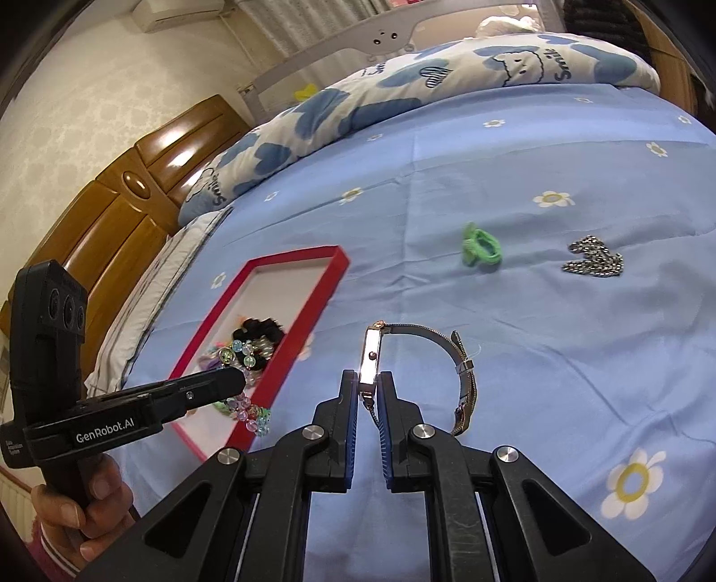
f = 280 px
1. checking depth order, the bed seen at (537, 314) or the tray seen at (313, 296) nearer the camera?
bed
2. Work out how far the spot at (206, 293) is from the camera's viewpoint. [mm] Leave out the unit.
514
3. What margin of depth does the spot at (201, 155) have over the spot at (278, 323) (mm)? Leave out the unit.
798
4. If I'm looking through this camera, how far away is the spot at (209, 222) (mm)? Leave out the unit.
794
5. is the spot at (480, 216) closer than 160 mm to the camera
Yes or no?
no
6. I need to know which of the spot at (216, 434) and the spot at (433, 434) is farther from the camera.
spot at (216, 434)
